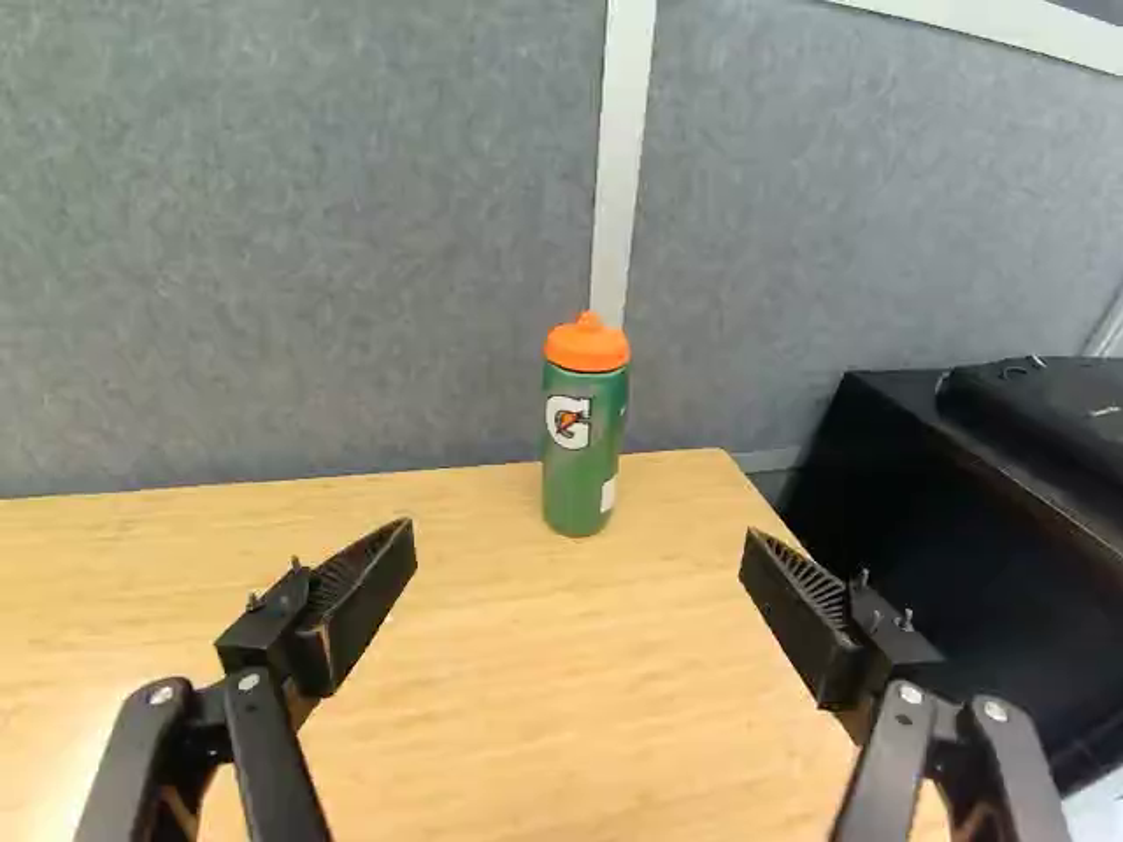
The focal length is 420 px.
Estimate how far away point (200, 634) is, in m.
0.333
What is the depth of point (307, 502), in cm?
45.9
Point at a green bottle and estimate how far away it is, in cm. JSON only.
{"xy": [586, 351], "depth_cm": 33.1}
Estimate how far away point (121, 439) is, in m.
0.451
